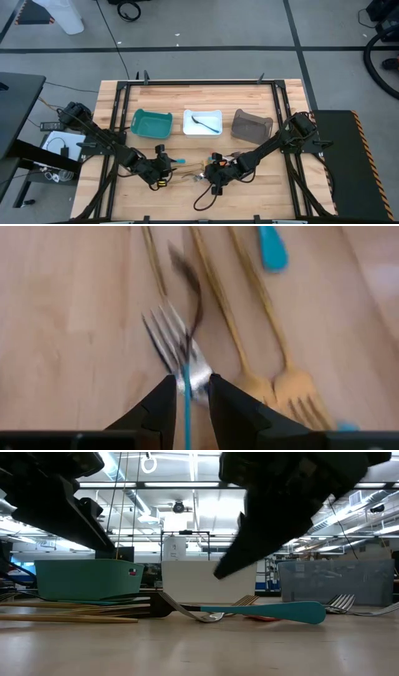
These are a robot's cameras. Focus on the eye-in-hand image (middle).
How far are you from the blue-handled fork near (176, 348)? Measure from the fingertips. Answer in cm. That's about 5.2 cm.
